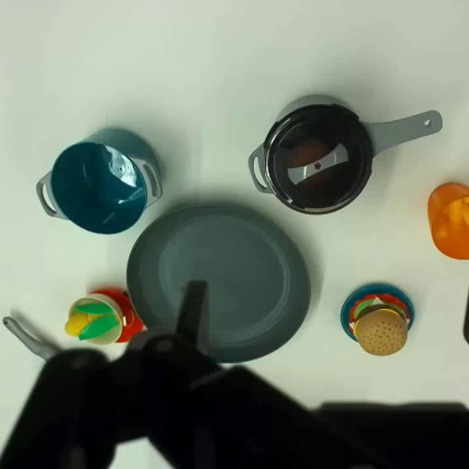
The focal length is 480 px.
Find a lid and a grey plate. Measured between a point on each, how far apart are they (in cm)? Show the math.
Lid: pixel (317, 145), depth ≈ 49.8 cm
Grey plate: pixel (213, 243), depth ≈ 64.9 cm
Offset across the image ≈ 15.7 cm
Depth offset = 64.9 - 49.8 = 15.1 cm
Distance = √(offset across the image² + depth offset²) = √(15.7² + 15.1²) = 21.8 cm
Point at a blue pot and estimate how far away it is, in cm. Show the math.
Pixel: (100, 184)
Edge pixels: (66, 219), (144, 141)
Size in pixels = √((144 - 66)² + (219 - 141)²) = 110 px
Actual size ≈ 13.3 cm
Distance from the camera = focal length · actual size / size in pixels = 480 · 13.3 / 110 = 58.0 cm
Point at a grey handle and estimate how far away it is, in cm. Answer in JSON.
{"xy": [389, 134], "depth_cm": 54.3}
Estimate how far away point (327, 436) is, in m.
0.077
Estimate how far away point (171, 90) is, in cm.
57.5
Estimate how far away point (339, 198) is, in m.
0.515
